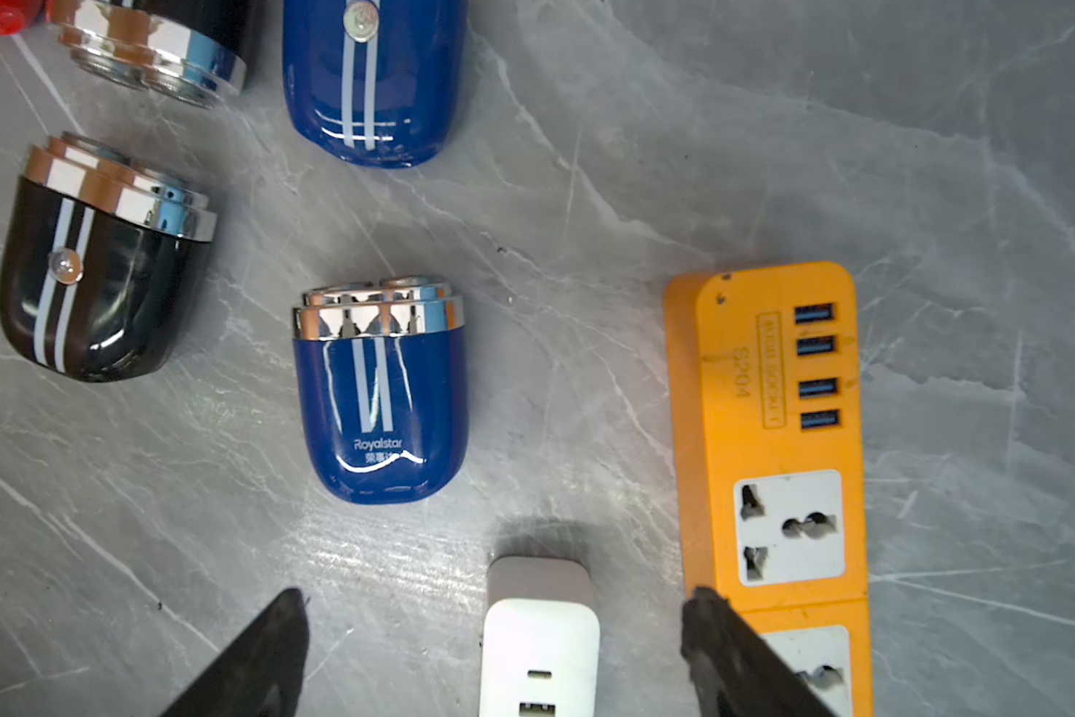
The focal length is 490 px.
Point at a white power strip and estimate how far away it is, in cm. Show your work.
Position in the image: (543, 623)
Edge pixels: (483, 668), (596, 675)
Size in the image = √((596 − 483)² + (675 − 668)²) = 113 px
Actual size ≈ 3.9 cm
Depth = focal length × actual size ÷ size in the image = 490 × 3.9 ÷ 113 = 16.9 cm
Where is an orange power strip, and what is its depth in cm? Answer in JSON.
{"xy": [761, 330], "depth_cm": 15.1}
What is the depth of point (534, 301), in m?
0.18
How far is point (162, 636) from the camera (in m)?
0.20
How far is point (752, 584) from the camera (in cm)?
15.8
